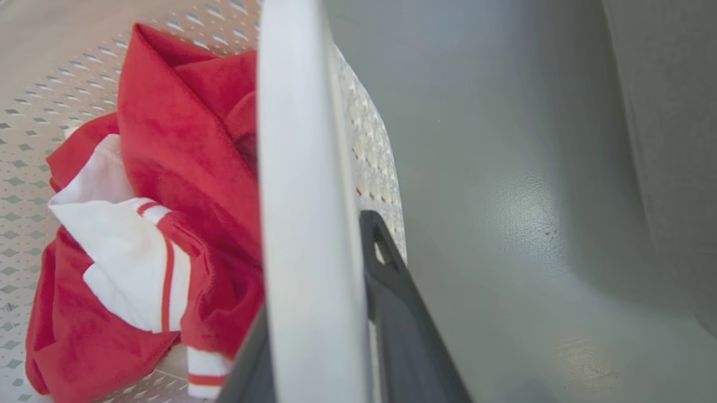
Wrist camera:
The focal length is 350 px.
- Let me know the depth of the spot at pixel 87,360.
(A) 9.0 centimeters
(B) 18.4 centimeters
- B
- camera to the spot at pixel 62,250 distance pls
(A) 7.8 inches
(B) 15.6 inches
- A
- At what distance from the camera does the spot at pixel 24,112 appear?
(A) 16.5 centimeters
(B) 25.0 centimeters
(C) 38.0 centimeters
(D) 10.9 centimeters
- A
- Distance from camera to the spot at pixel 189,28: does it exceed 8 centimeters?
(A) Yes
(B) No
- A
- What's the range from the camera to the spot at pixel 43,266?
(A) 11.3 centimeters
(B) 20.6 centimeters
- B
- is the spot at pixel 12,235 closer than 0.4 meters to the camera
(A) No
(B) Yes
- B
